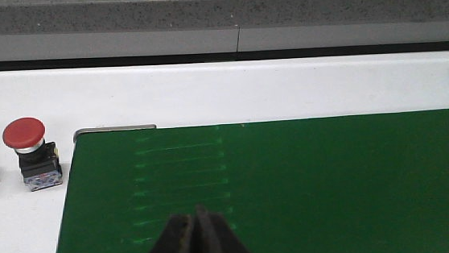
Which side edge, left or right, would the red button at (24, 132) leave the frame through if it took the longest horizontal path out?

right

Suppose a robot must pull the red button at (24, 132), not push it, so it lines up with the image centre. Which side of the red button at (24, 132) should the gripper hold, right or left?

right

